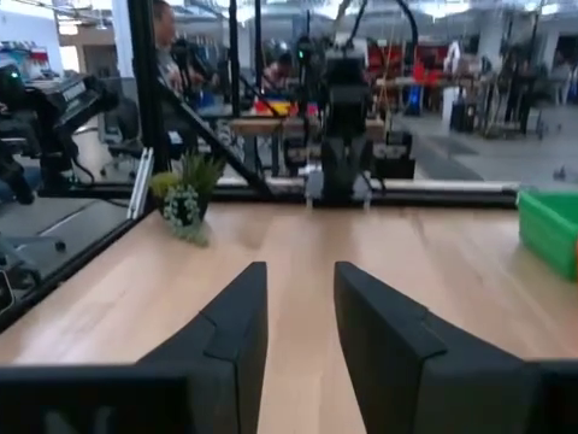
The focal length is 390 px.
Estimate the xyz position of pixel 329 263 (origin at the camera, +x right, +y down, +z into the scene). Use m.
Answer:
(0.056, 0.066, 0.556)

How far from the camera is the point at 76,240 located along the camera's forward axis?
637 millimetres

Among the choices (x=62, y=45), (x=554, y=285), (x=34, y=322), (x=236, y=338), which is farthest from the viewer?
(x=62, y=45)

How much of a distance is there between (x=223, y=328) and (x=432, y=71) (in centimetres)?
498.2

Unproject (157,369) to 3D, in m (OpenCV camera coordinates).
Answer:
(-0.012, 0.013, 0.034)

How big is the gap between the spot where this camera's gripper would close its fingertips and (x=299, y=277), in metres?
0.41

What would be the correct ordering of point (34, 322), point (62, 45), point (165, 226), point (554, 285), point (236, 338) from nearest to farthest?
point (236, 338) → point (34, 322) → point (554, 285) → point (165, 226) → point (62, 45)

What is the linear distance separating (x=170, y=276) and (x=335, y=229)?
299 mm

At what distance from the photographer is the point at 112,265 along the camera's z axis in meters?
0.54

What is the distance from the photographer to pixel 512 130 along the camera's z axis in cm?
451.8

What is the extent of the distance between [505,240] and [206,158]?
1.792 ft

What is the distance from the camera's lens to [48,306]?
1.436 feet

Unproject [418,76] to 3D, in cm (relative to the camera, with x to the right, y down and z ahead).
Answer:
(146.8, -159.8, 450.6)

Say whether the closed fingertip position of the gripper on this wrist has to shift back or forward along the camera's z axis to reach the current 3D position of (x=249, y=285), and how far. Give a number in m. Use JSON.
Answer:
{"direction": "back", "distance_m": 0.021}

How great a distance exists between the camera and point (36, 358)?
0.35 metres

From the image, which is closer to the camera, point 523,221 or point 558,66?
point 523,221

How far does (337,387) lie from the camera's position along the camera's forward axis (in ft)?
1.08

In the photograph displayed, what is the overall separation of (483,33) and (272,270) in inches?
188.52

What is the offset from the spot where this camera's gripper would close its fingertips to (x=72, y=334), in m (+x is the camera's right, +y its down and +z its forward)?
(-0.229, 0.102, 0.280)

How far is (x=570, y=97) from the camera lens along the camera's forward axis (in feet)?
14.20

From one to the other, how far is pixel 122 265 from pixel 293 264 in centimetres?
24.1

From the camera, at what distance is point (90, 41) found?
12.670ft

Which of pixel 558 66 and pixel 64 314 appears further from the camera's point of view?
pixel 558 66

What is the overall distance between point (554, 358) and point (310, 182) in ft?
1.55

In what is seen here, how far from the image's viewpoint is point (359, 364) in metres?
0.09

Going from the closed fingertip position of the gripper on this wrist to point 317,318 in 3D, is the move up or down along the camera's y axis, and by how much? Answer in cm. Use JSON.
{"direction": "down", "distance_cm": 9.2}

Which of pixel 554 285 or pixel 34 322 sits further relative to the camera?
pixel 554 285
